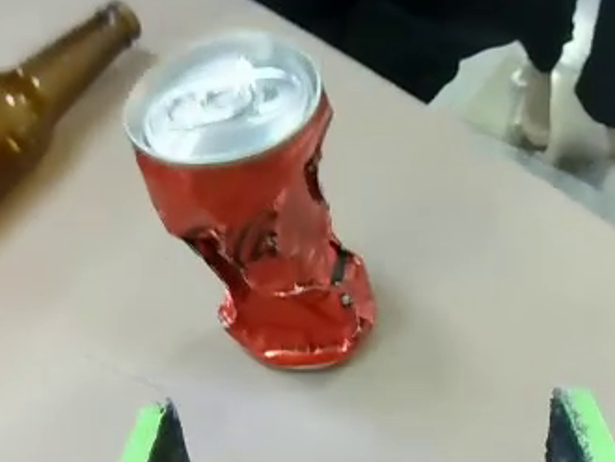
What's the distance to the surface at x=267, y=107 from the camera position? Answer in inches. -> 6.5
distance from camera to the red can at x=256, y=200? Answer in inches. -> 6.7
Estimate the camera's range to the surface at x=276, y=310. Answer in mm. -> 223
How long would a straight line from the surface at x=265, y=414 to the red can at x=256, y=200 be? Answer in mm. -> 109
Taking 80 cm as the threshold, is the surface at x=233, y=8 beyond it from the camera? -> Nope.
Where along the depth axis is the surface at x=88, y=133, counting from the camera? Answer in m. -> 0.341
